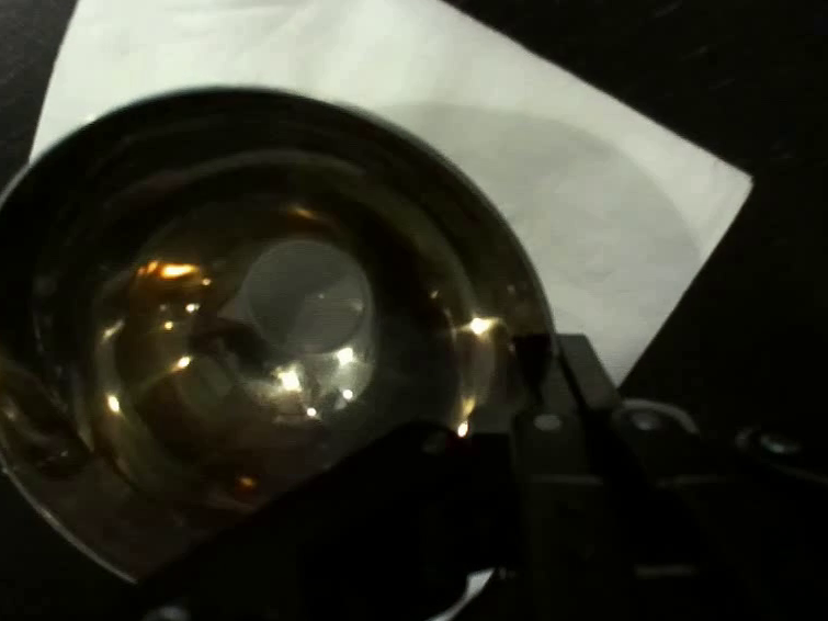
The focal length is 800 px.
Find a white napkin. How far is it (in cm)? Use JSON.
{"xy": [217, 11], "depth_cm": 19.3}
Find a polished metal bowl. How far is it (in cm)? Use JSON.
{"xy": [172, 341], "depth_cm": 20.1}
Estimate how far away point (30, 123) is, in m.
0.207
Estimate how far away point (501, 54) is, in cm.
19.2
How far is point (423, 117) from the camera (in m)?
0.199
